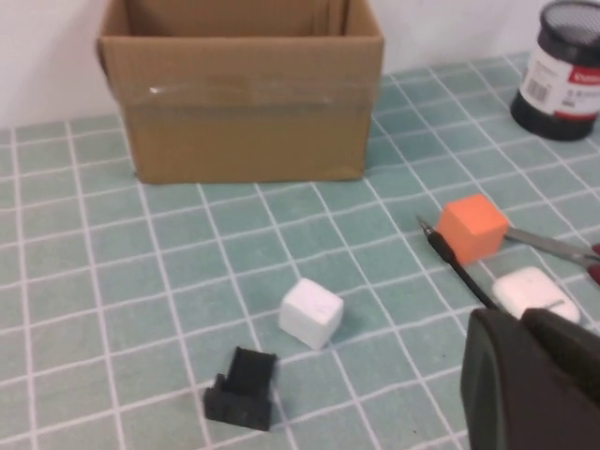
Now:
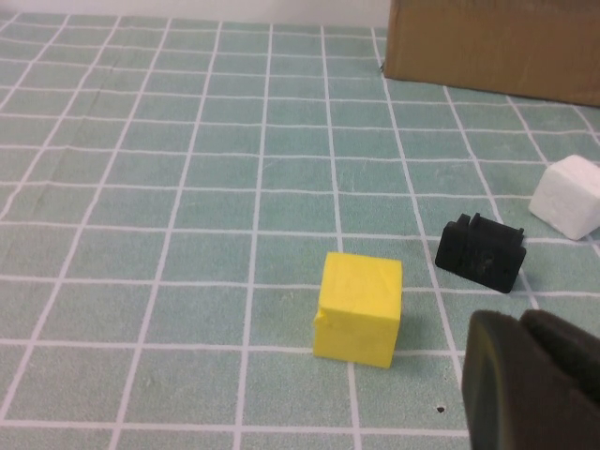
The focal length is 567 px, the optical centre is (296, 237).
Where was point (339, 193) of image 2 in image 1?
[112, 355]
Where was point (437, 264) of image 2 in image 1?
[207, 417]
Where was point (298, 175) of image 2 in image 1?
[68, 343]
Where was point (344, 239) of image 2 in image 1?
[122, 414]
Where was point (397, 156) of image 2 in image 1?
[163, 288]
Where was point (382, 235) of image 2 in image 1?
[157, 397]
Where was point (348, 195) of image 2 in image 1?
[120, 355]
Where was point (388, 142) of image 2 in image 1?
[152, 271]
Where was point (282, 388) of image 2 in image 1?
out of view
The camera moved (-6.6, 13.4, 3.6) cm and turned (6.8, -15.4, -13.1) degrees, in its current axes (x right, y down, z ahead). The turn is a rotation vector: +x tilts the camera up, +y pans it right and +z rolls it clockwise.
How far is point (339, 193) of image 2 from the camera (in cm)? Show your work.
Same point in image 1: (112, 355)
Lens distortion: small
Corrected for the turn = (112, 355) rotated by (-6.8, 15.4, 13.1) degrees = (238, 391)
Parallax in y = 391 - 193 = 198 px
Pixels from centre = 391 - 237 = 154 px
Depth = (focal length × move down - pixels from centre × move ahead) / parallax = (567 × 13.4 - 154 × 3.6) / 198 = (7597.8 - 554.4) / 198 = 7043.4 / 198 = 35.6 cm
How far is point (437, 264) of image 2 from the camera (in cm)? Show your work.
Same point in image 1: (207, 417)
Lens distortion: small
Corrected for the turn = (207, 417) rotated by (-6.8, 15.4, 13.1) degrees = (311, 482)
Parallax in y = 482 - 264 = 218 px
Pixels from centre = 482 - 237 = 245 px
Depth = (focal length × move down - pixels from centre × move ahead) / parallax = (567 × 13.4 - 245 × 3.6) / 218 = (7597.8 - 882) / 218 = 6715.8 / 218 = 30.8 cm
